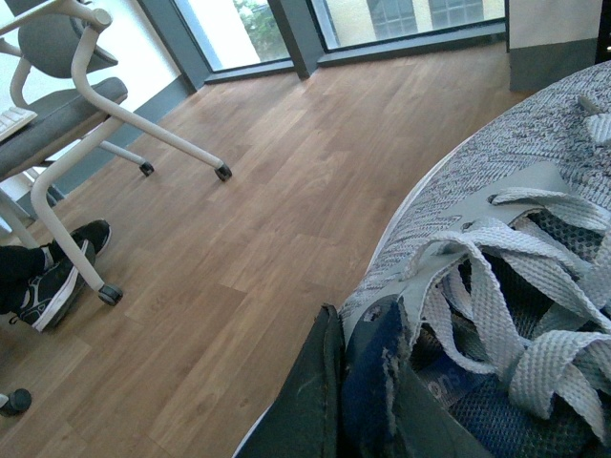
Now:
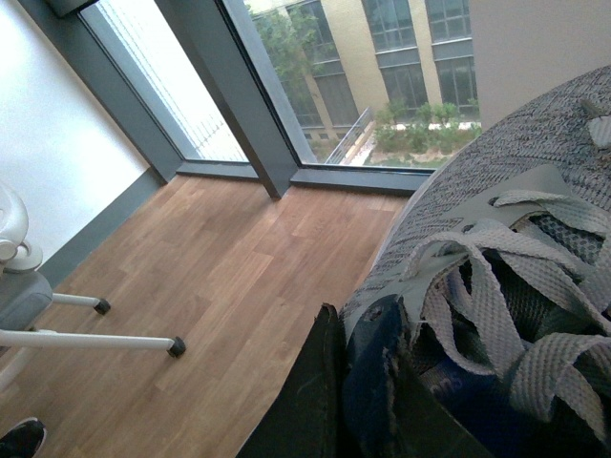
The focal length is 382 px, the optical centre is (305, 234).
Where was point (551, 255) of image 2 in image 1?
moved
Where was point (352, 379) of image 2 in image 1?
on the gripper
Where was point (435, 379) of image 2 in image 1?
moved
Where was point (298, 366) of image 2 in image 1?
on the gripper
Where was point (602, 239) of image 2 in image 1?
on the gripper
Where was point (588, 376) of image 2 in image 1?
on the gripper
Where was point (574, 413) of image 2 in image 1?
on the gripper
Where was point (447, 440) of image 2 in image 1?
on the gripper
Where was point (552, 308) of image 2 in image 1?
on the gripper
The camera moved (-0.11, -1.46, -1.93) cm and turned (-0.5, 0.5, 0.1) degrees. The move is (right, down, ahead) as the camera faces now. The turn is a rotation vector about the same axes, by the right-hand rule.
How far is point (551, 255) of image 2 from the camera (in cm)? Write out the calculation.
Match in image 1: it moved, so can't triangulate
Depth by eye ≈ 8.7 cm
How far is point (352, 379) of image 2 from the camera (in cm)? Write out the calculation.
Match in image 1: it moves with the camera, so can't triangulate
Depth by eye ≈ 7.2 cm
